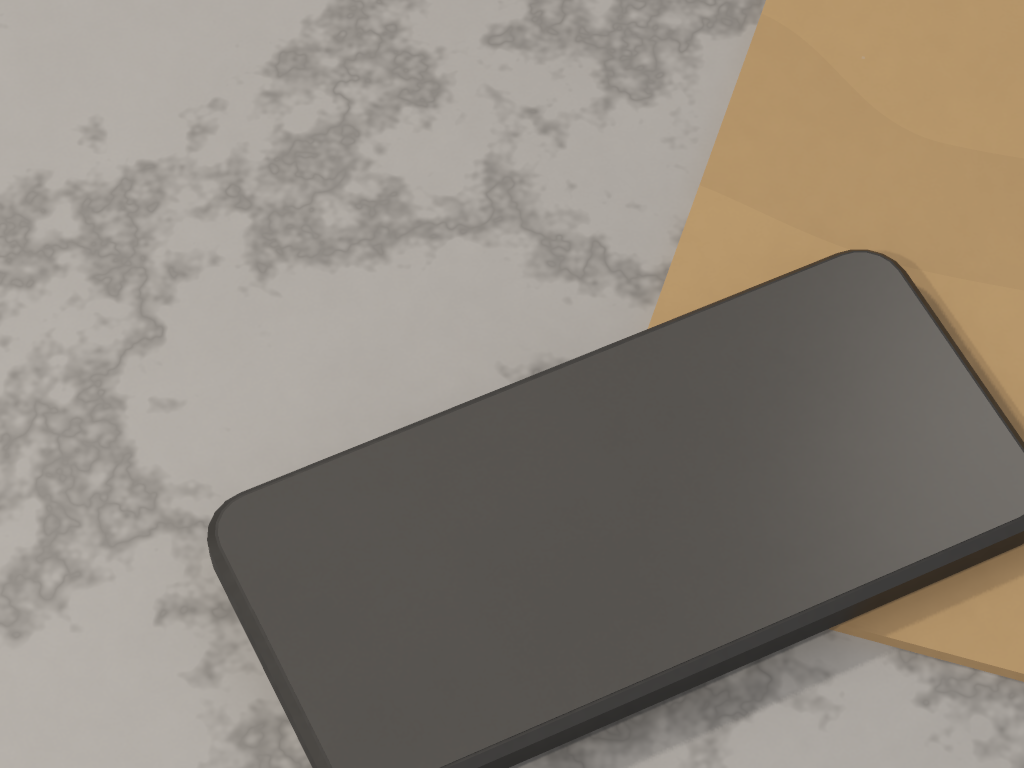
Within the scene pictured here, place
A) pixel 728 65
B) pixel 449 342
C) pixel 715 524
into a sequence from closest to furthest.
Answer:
1. pixel 715 524
2. pixel 449 342
3. pixel 728 65

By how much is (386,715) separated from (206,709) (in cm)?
3.4

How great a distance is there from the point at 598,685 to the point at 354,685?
42 millimetres

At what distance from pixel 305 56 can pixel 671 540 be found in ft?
0.459

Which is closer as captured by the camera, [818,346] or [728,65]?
[818,346]

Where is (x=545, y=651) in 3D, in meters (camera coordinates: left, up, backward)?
(-0.006, -0.046, -0.525)

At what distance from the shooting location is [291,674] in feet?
1.715

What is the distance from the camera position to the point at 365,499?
54.2cm

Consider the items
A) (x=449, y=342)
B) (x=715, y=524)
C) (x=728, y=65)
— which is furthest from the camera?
(x=728, y=65)

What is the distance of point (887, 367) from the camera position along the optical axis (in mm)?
558

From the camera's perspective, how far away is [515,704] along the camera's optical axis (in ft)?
1.703

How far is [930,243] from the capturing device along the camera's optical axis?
58.4 cm

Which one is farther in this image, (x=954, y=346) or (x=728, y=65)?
(x=728, y=65)

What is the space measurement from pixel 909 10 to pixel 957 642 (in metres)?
0.146

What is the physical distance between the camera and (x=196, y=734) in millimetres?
529

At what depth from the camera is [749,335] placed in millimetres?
562

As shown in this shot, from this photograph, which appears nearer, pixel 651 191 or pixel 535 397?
pixel 535 397

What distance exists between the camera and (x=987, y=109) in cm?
60.2

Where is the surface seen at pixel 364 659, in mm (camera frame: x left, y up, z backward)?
(25, -47, -524)

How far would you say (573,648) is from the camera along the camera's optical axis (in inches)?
20.67

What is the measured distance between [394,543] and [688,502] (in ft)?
0.173

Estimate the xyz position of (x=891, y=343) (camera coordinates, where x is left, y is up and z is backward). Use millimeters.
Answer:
(-70, 7, -561)

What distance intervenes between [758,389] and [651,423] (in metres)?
0.021
